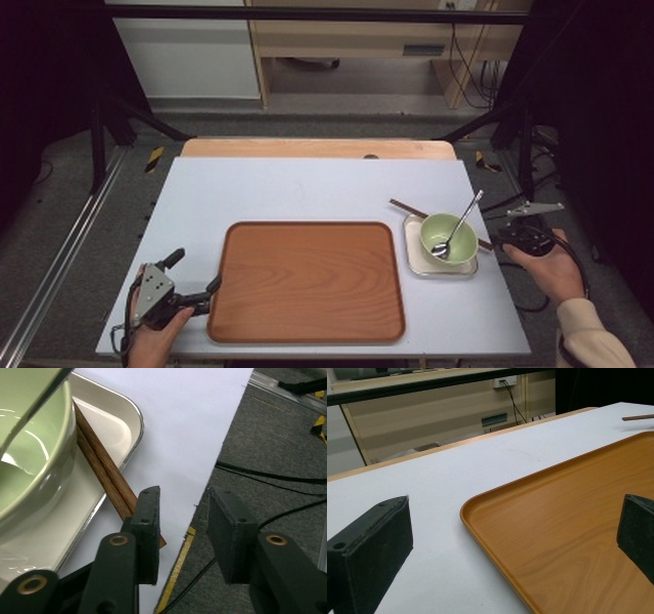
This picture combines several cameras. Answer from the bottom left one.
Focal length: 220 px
Between the chopsticks at x=107, y=478 and the cream tray at x=119, y=418, the lens is nearest to the chopsticks.
The chopsticks at x=107, y=478 lie at a distance from the cream tray at x=119, y=418 of about 5 cm.
The bowl at x=27, y=445 sits 14 cm from the camera.
In this image, the depth of the spot at pixel x=6, y=381 is roughly 13 cm.
Ranking the spot at pixel x=224, y=428 and the spot at pixel x=323, y=558 by depth, the farther comes out as the spot at pixel x=323, y=558.
The photo places the spot at pixel x=133, y=480 at a depth of 16 cm.
In camera coordinates, the spot at pixel x=28, y=526 has a depth of 10 cm.
